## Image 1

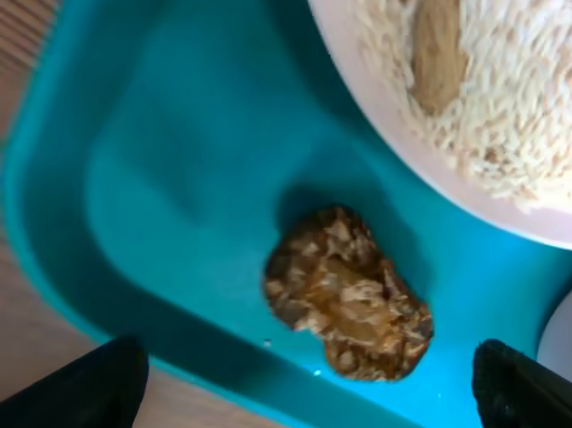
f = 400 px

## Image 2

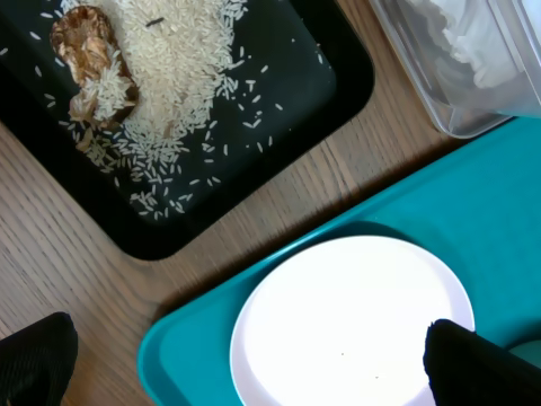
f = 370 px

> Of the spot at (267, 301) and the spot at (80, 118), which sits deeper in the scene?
The spot at (267, 301) is further away.
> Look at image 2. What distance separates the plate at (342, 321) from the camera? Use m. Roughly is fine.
Its depth is about 0.29 meters.
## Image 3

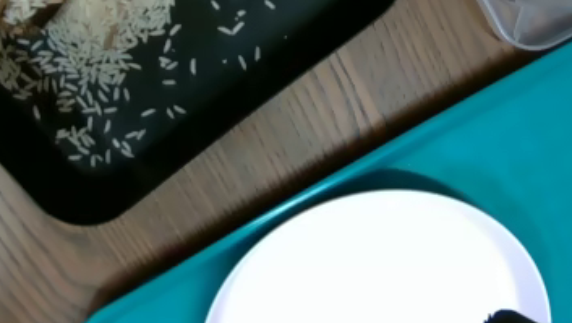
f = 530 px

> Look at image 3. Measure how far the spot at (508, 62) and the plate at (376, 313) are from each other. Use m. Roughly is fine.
Roughly 0.15 meters in a straight line.
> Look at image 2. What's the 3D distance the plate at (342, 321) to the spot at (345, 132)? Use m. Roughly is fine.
0.15 meters
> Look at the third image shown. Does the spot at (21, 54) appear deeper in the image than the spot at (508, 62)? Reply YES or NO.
NO
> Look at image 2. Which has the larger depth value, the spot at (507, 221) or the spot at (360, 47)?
The spot at (507, 221).
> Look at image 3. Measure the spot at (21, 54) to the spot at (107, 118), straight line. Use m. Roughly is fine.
Best guess: 0.05 meters.
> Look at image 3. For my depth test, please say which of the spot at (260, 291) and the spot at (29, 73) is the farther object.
The spot at (260, 291) is further.
